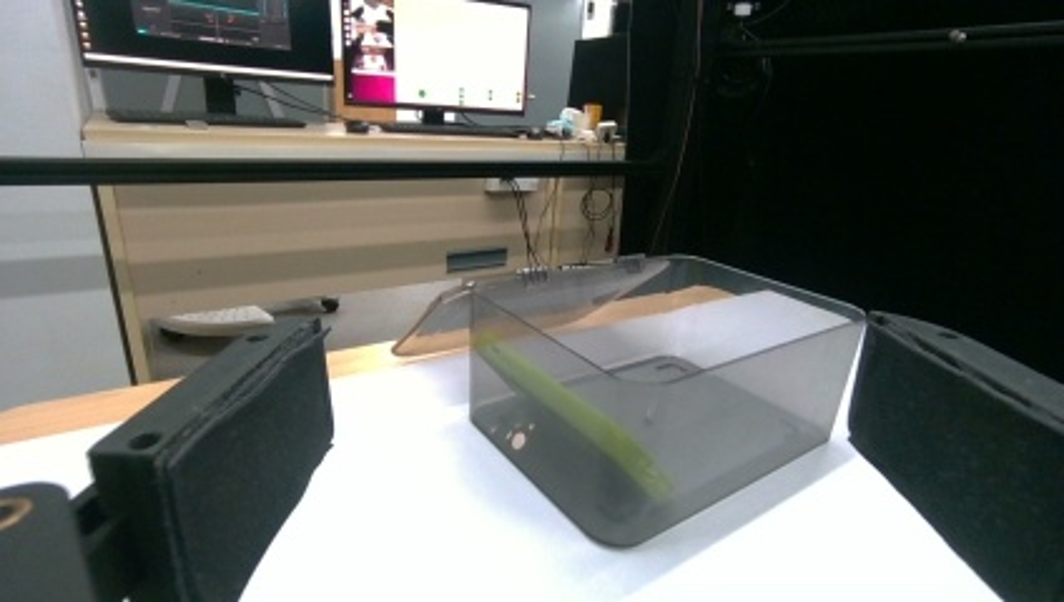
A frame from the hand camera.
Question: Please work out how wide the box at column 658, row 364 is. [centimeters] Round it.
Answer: 25

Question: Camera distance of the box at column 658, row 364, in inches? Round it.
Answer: 19

